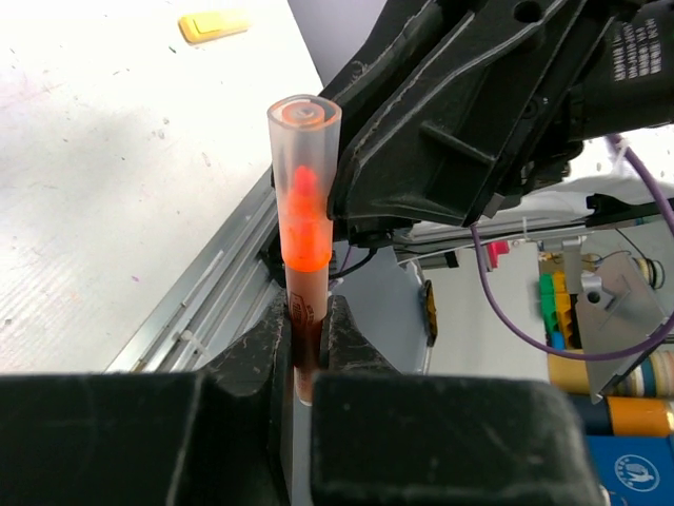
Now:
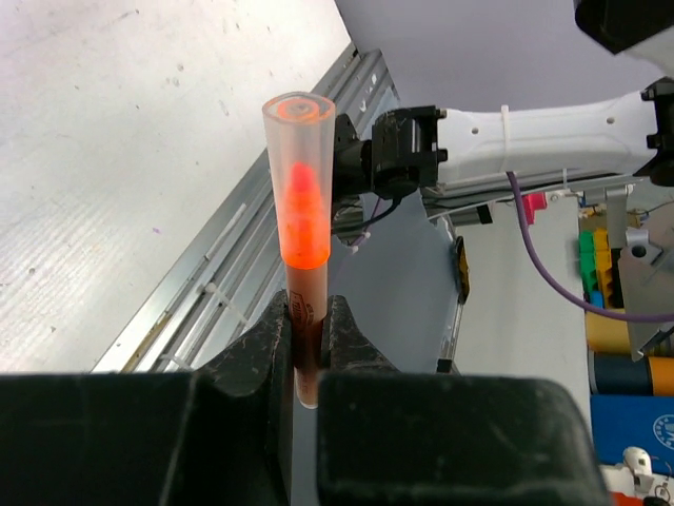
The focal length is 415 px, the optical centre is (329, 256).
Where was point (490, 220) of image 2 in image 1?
[456, 265]
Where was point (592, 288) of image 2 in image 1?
[553, 328]
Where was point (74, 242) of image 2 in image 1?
[52, 292]
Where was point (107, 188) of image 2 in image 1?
[89, 237]
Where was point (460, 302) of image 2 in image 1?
[429, 344]
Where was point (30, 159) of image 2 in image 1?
[14, 210]
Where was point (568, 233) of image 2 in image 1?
[529, 276]
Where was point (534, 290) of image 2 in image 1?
[499, 331]
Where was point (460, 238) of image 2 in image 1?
[428, 282]
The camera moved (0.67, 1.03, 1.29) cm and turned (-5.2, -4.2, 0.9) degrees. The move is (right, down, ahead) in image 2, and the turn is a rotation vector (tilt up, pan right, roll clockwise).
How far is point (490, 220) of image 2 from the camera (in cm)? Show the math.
Same point in image 1: (456, 265)
Lens distortion: small
With the camera's turn undone = (456, 265) rotated by (5.2, 4.2, -0.9) degrees = (490, 225)
Shift in y = 225 - 220 = 5 px, too small to triangulate
Estimated depth ≈ 113.0 cm
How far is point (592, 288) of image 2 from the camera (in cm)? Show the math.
Same point in image 1: (553, 328)
Lens distortion: small
With the camera's turn undone = (553, 328) rotated by (5.2, 4.2, -0.9) degrees = (592, 288)
Shift in x = 592 - 592 = 0 px, too small to triangulate
Estimated depth ≈ 249.2 cm
